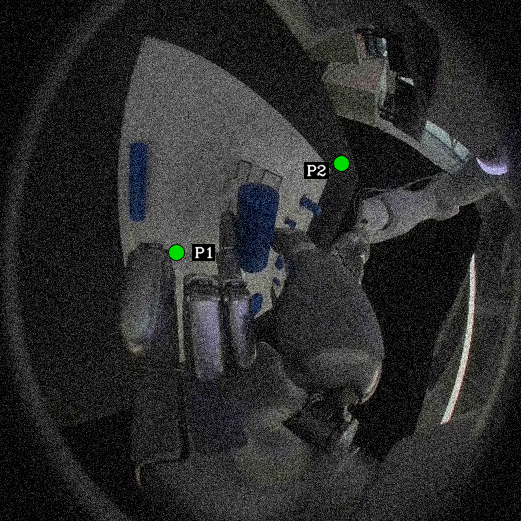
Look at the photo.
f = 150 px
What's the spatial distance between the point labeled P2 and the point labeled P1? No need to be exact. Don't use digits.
Forty-four centimetres

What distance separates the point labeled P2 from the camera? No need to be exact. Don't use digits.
Thirty-four centimetres

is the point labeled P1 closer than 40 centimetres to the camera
Yes

